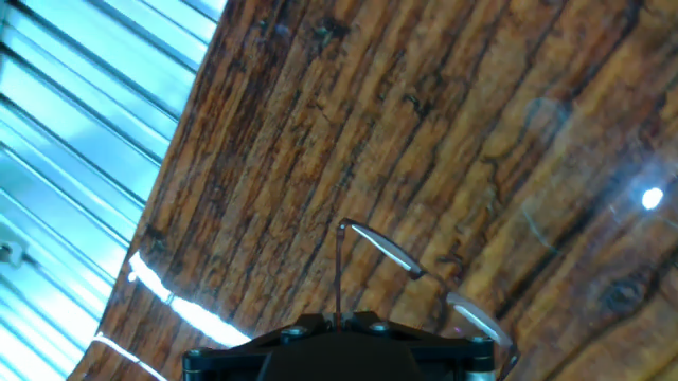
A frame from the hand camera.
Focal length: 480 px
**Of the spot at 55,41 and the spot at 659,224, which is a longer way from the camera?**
The spot at 55,41.

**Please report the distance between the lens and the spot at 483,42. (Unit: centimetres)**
28.6cm.

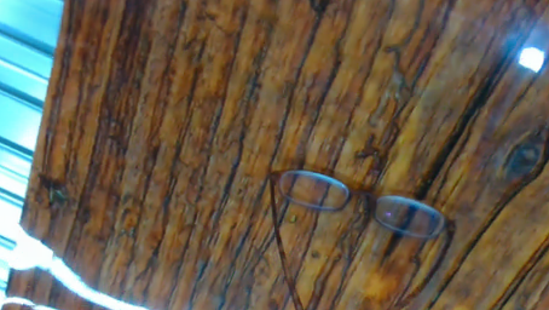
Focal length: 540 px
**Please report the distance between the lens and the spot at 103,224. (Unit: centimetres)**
42.0cm.

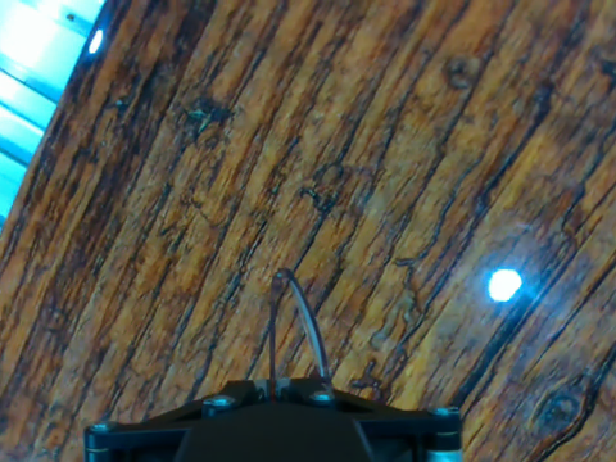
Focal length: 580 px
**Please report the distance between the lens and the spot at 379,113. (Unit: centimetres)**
30.9cm.

